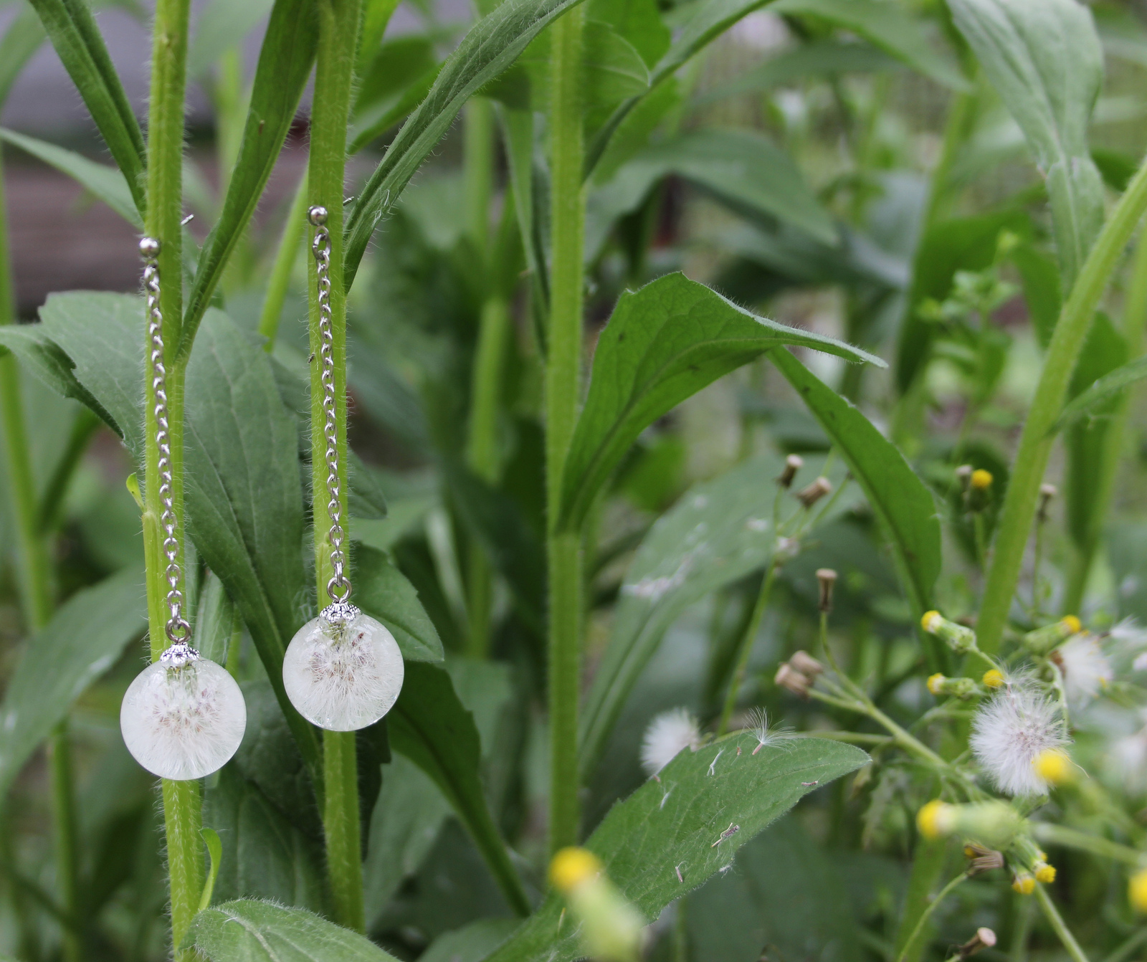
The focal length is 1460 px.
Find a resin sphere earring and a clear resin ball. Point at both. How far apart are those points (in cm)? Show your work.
Resin sphere earring: at (179, 682), depth ≈ 21.1 cm
Clear resin ball: at (343, 669), depth ≈ 21.5 cm
Gap across the image ≈ 2.3 cm
Depth gap = 21.5 − 21.1 = 0.4 cm
Straight-line distance = √(gap across the image² + depth gap²) = √(2.3² + 0.4²) = 2.3 cm
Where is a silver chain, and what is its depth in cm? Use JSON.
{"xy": [164, 464], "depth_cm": 21.6}
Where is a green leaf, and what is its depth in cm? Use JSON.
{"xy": [248, 495], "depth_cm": 24.3}
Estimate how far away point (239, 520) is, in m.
0.240
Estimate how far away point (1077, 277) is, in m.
0.262
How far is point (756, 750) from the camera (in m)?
0.227
